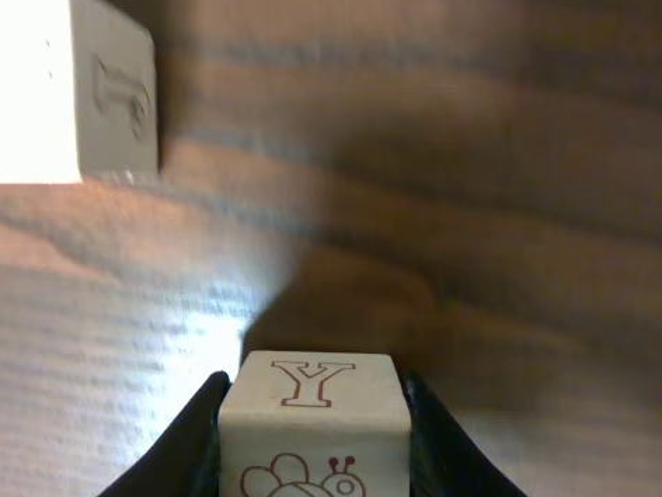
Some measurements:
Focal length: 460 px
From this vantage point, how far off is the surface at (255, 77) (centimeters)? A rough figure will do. 9 centimeters
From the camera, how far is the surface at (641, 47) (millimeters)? 85 millimeters
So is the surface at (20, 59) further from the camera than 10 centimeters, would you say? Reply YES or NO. NO
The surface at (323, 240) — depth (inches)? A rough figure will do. 4 inches
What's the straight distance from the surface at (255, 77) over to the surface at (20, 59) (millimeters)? 42 millimeters
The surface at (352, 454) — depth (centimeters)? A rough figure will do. 7 centimeters
